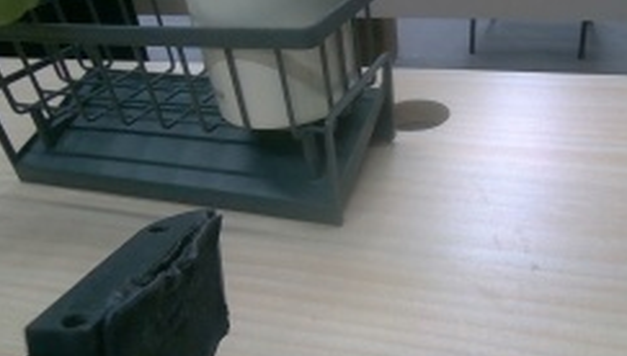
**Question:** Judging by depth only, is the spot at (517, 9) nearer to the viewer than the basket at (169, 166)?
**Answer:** no

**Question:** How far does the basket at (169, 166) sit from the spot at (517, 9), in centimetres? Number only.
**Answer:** 139.5

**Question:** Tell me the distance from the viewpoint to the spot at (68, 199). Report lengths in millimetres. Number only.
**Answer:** 363

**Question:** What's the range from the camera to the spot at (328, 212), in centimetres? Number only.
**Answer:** 29.4

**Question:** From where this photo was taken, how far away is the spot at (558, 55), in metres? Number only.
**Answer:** 2.061

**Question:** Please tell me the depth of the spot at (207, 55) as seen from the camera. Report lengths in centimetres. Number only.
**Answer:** 28.6

